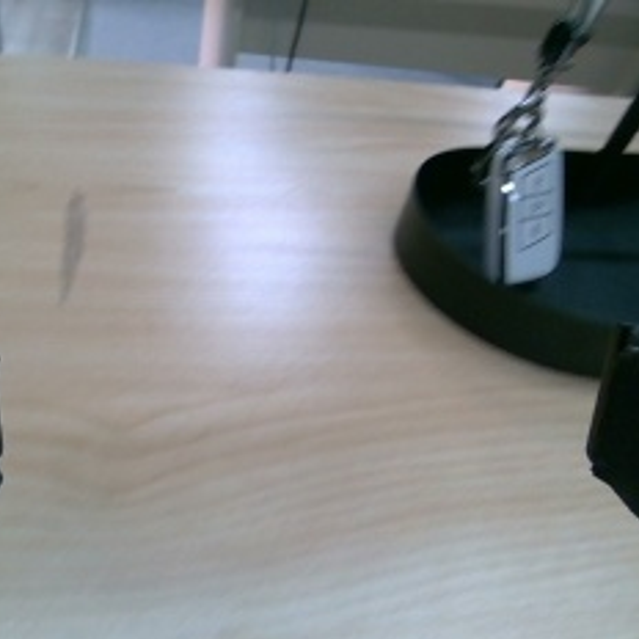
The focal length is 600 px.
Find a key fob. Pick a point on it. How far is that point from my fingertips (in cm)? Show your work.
Where the fingertips would meet: at (282, 370), depth ≈ 11.4 cm
Key fob: at (524, 172), depth ≈ 27.6 cm
Ahead = object depth − fingertip depth = 27.6 − 11.4 = 16.2 cm
Right of the fingertips ≈ 12.6 cm
Down from the fingertips ≈ -8.1 cm
Total distance = √(ahead² + right² + down²) = √(16.2² + 12.6² + (-8.1)²) = 22.1 cm
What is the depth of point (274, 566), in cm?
17.4
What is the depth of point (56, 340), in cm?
22.9
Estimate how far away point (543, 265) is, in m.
0.287
